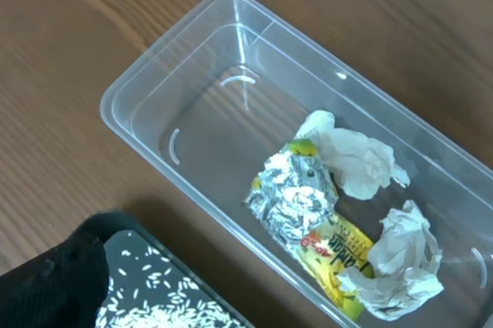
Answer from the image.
A point one quarter of the way from the paper wad at 406,255 toward the crinkled foil wrapper at 292,199 lies on which side of the paper wad at 406,255, left or right?
[1] left
[2] right
1
If we cropped this photo down to only its left half, would the paper wad at 406,255 still be in it?
[1] no
[2] yes
1
If y counts upward from the bottom of the image, does max(y of the crinkled foil wrapper at 292,199, y of the paper wad at 406,255) equal the y of the crinkled foil wrapper at 292,199?
[1] no
[2] yes
2
